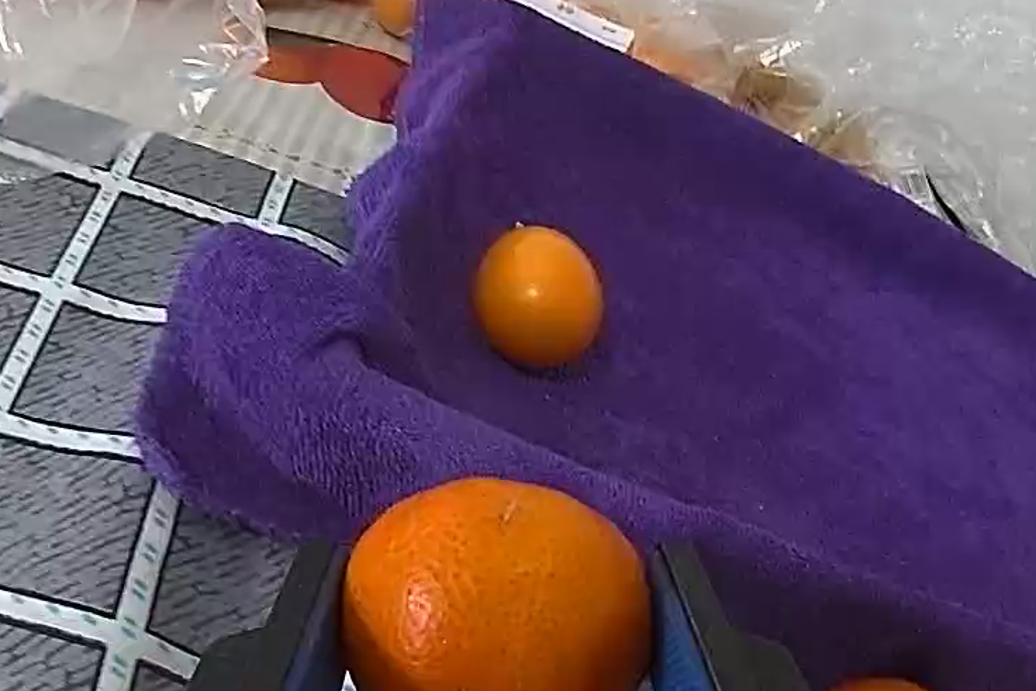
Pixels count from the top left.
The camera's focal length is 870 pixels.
What's the minimum gripper opening that fits around the smaller orange fruit at <537, 296>?
[A] 4.6 centimeters [B] 3.1 centimeters

B

What depth would a depth sensor at the camera report for the smaller orange fruit at <537, 296>?
[A] 20.5 centimeters [B] 34.0 centimeters

A

